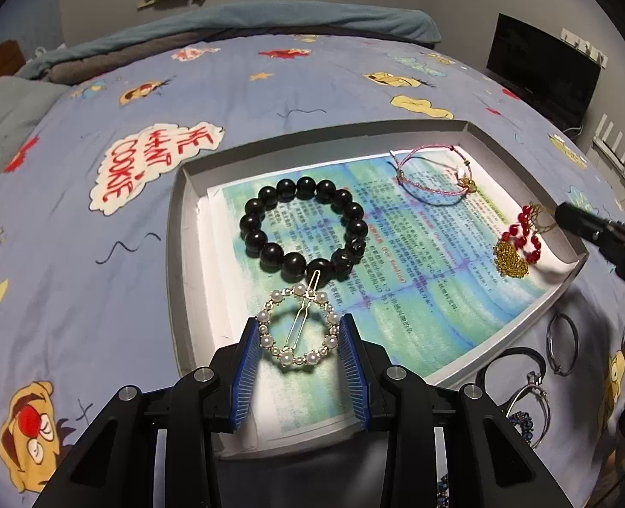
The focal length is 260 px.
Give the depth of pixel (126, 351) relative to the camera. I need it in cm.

About 11.7 cm

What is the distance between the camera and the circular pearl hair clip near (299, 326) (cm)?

About 13.4 cm

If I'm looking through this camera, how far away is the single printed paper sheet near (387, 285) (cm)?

About 15.2 cm

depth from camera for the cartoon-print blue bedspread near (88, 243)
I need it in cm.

About 15.6 cm

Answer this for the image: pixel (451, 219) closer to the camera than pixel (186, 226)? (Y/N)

N

